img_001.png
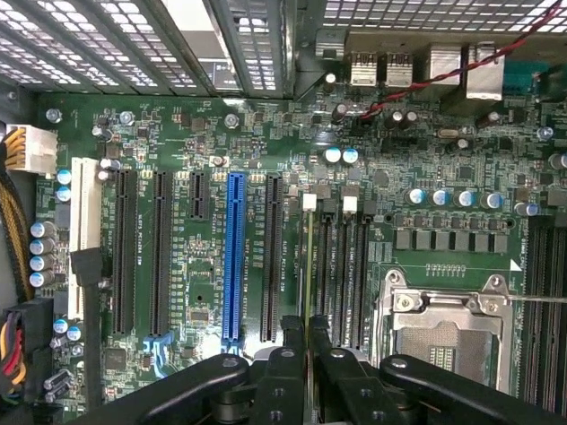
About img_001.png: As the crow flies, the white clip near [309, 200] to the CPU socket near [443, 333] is 4.1 in.
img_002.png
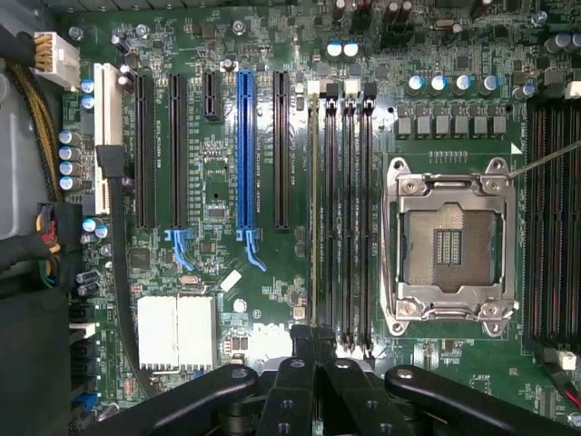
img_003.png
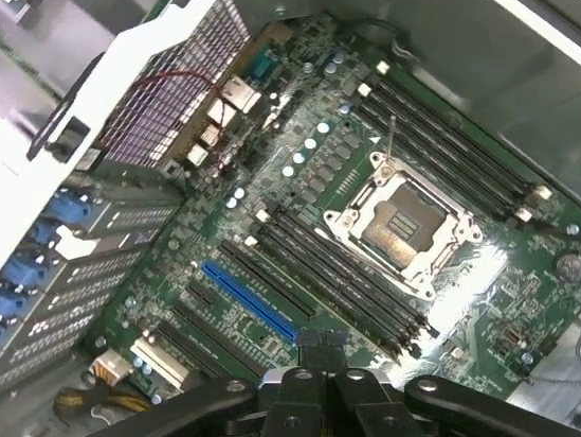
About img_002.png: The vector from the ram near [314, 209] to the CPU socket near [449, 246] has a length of 3.1 in.
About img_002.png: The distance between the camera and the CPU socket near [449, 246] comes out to 8.0 in.
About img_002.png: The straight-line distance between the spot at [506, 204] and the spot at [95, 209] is 9.4 in.
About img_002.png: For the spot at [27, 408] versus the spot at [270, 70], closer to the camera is the spot at [27, 408].
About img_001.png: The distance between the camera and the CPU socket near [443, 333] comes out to 7.5 in.
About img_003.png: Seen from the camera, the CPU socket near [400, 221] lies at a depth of 12.2 in.
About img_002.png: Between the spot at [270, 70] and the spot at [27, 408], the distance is 8.5 in.
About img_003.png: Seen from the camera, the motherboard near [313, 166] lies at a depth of 12.4 in.
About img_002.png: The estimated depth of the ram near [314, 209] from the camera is 8.0 in.
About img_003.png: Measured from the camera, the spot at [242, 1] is 9.2 in away.
